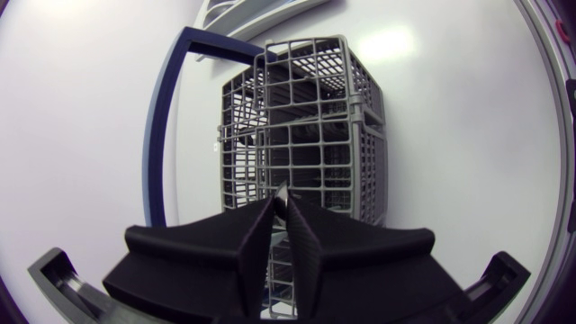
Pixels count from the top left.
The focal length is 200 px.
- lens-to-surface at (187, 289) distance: 3.2 cm
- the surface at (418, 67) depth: 18.5 cm
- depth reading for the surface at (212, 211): 44.4 cm
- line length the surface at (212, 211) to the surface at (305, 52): 41.2 cm
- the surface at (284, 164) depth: 16.6 cm
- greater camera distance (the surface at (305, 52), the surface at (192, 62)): the surface at (192, 62)
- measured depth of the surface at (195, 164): 50.7 cm
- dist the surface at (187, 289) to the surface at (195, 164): 51.7 cm
